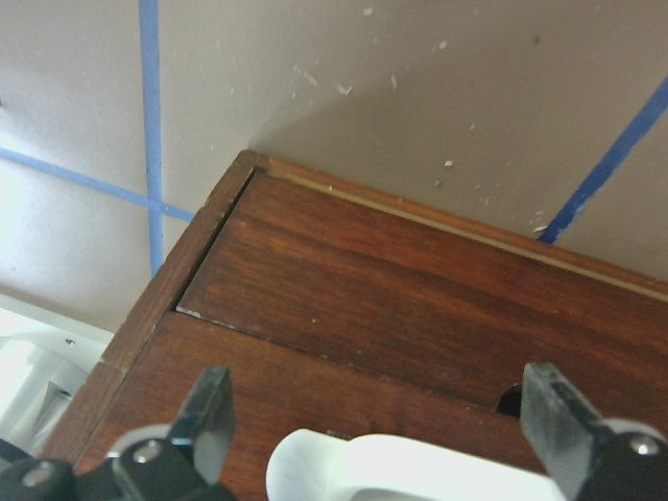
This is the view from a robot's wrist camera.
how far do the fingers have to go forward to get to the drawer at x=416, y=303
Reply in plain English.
Measured along the approach axis, the fingertips are short of the drawer at x=416, y=303 by 7.3 cm.
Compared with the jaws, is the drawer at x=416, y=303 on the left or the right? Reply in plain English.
To center on the drawer at x=416, y=303, the arm must translate right.
